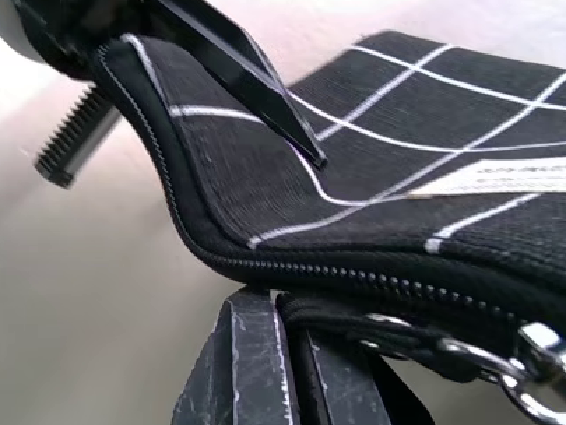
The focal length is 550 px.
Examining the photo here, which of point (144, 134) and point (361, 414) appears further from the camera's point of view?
point (144, 134)

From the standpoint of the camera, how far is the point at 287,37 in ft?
0.742

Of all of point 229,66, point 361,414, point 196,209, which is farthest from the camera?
point 229,66

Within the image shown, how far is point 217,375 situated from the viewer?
0.218 feet

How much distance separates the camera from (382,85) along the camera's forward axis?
16.8 cm

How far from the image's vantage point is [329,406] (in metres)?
0.063

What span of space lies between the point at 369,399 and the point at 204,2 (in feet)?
0.405

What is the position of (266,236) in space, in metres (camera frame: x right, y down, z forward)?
(-0.003, 0.004, 0.091)

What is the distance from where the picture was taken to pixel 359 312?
2.79 inches

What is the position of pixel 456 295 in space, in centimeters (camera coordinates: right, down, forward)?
(2.0, 1.0, 6.5)

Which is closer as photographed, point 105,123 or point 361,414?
point 361,414

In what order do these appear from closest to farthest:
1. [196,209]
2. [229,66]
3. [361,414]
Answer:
[361,414]
[196,209]
[229,66]

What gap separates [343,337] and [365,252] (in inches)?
0.47

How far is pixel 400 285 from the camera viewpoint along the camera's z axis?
0.068 meters

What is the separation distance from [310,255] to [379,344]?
0.016 m

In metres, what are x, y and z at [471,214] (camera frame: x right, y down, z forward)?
(0.025, 0.000, 0.075)

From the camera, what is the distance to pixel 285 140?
13.1cm

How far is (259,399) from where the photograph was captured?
6.1cm

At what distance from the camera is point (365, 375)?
0.222 ft

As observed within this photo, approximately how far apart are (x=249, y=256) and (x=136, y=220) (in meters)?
0.145

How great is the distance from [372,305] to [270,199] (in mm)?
41
